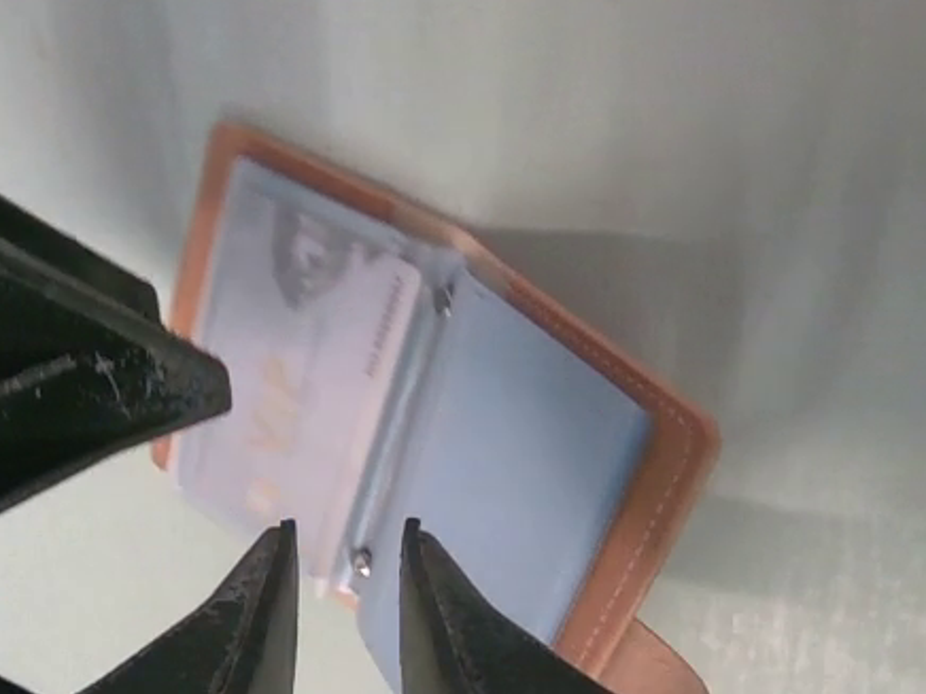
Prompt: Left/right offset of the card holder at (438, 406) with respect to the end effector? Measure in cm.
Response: 2.1 cm to the right

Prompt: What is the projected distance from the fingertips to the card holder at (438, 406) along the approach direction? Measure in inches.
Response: 2.4 in

